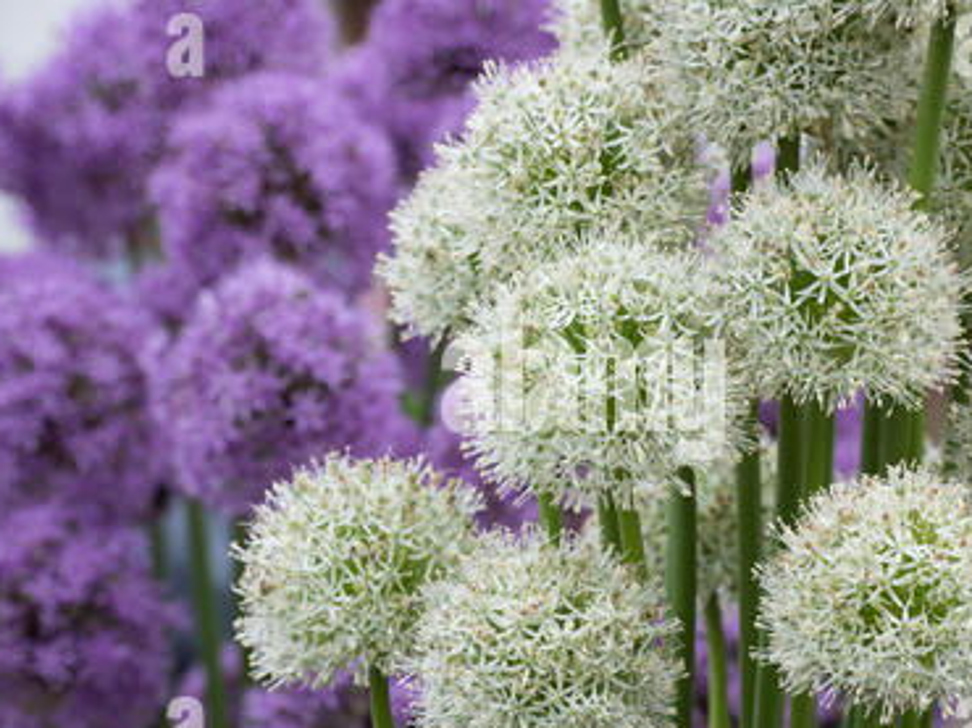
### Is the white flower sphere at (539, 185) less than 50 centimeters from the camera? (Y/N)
N

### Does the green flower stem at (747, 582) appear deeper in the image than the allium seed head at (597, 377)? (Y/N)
Y

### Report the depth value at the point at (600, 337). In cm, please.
~76.9 centimeters

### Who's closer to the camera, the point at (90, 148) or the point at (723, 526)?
The point at (723, 526)

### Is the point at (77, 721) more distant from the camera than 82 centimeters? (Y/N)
Y

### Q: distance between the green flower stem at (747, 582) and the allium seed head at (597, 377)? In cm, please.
~16.6 centimeters

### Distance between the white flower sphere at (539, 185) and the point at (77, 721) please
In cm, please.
~42.5 centimeters

